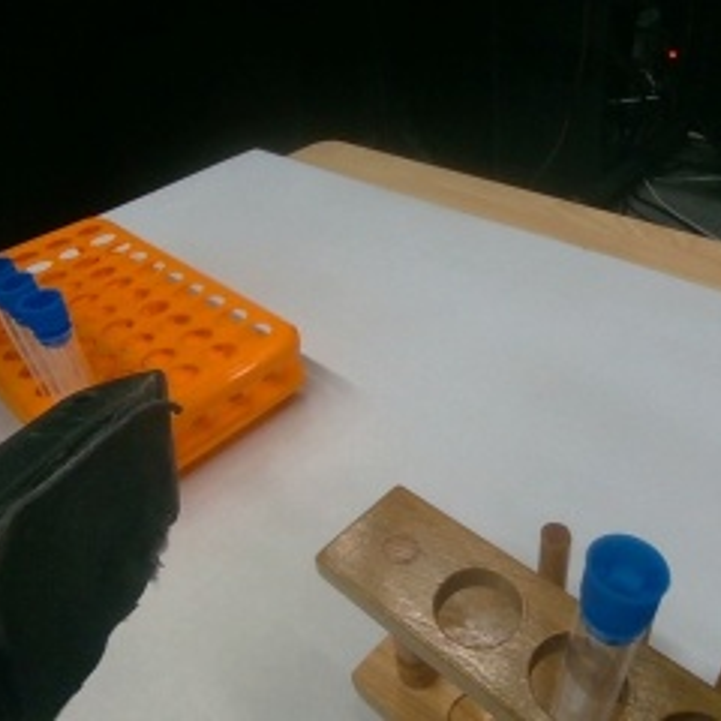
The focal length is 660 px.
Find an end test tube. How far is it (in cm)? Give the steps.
Position in the image: (626, 572)
Edges: (577, 623), (641, 638)
Size in the image = sqrt((641 - 577)^2 + (638 - 623)^2) = 66 px
Physical size ≈ 1.3 cm
Distance from the camera = focal length * physical size / size in the image = 660 * 1.3 / 66 = 13.0 cm
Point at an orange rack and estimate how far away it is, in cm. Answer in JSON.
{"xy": [163, 319], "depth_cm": 35.9}
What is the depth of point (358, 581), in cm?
17.6
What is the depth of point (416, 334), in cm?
40.8
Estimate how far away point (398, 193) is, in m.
0.574
